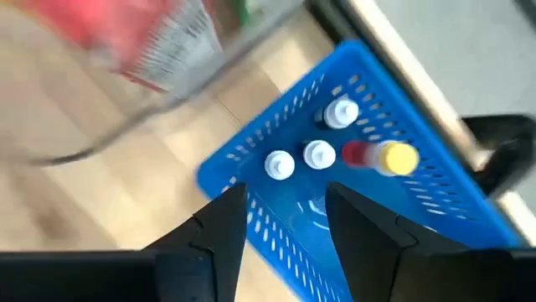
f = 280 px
[INFO] forward gap from the jaw tips along the gripper's pointing direction to the blue bin at (276, 209): 0.074 m
[INFO] fingertip-to-blue bin at (276, 209) lateral offset: Left 0.004 m
[INFO] the blue bin at (276, 209) vert. offset from the tool axis, wrist cam: Down 0.053 m
